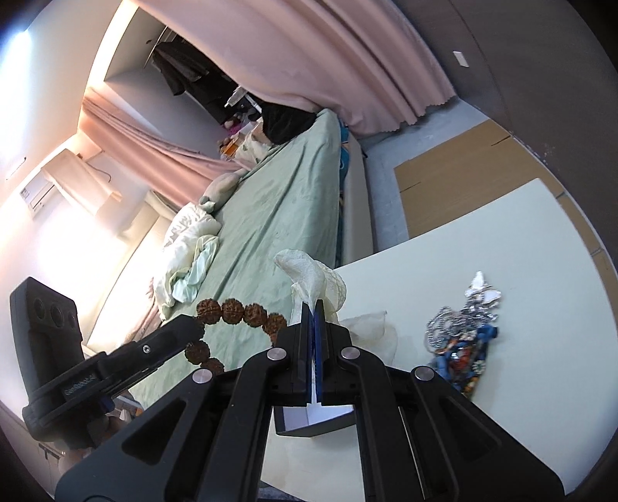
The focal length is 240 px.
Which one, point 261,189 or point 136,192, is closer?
point 261,189

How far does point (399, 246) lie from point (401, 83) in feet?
4.422

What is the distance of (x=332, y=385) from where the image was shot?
69 millimetres

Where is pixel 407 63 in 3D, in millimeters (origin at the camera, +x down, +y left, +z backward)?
(-1102, -588, -1012)

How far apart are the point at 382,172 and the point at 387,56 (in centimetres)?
75.4

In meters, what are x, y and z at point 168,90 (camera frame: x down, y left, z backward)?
(-1.735, 1.555, -1.840)

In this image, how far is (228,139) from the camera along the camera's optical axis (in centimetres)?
215.5

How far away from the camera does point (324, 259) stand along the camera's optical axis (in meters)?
0.569

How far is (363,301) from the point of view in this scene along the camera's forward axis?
0.318 m

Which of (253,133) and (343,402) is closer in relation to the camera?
(343,402)

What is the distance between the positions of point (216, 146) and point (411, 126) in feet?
6.036

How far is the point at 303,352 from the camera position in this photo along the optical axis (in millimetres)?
83

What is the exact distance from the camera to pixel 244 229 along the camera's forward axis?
3.035 ft

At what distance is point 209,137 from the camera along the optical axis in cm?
212.7

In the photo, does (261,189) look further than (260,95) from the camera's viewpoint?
No

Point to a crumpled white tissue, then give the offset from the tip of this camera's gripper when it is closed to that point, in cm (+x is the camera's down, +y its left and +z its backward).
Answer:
[309, 276], offset (-2.1, 0.1, 0.3)

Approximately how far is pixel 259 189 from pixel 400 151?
2.888 feet

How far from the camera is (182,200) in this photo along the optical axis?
7.046 feet
